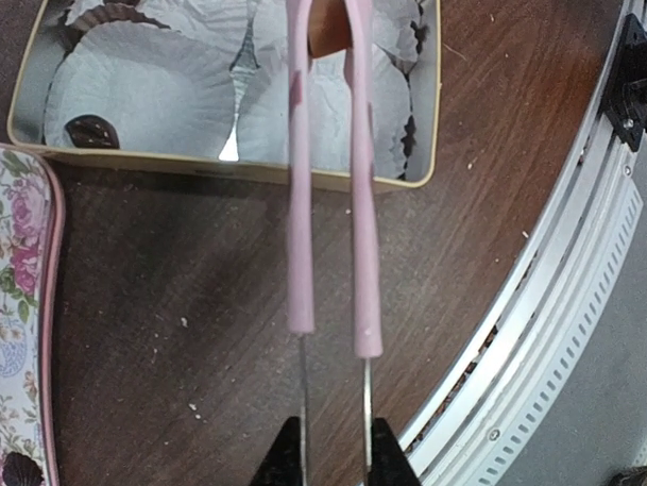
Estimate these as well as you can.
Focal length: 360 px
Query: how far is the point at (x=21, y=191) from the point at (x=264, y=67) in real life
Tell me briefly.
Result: I get 146 millimetres.
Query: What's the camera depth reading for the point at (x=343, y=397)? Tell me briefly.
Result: Around 201 millimetres.
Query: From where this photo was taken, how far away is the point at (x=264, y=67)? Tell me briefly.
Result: Estimated at 168 millimetres.
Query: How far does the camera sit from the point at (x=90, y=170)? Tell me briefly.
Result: 159 millimetres or so.
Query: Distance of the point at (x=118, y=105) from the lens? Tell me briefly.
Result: About 156 millimetres.
